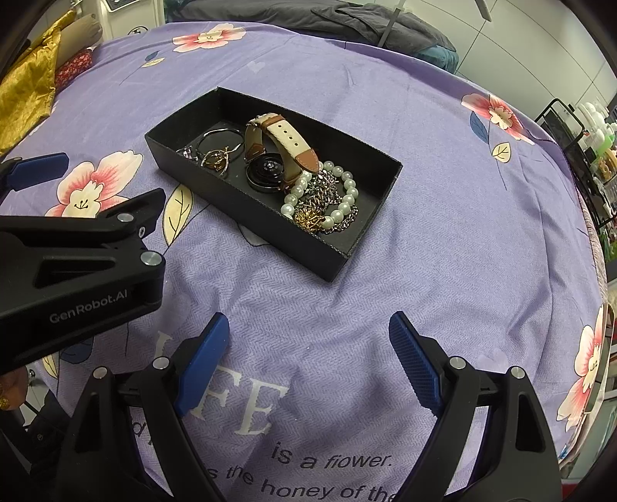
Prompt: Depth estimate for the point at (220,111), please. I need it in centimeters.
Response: 21.2 centimeters

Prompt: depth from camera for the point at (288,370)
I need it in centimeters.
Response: 12.9 centimeters

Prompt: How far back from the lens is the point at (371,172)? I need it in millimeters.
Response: 179 millimeters

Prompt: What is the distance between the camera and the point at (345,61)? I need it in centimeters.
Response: 31.1 centimeters

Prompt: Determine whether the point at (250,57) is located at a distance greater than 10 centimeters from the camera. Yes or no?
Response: yes

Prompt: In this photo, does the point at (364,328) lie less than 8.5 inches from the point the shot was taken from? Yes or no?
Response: yes

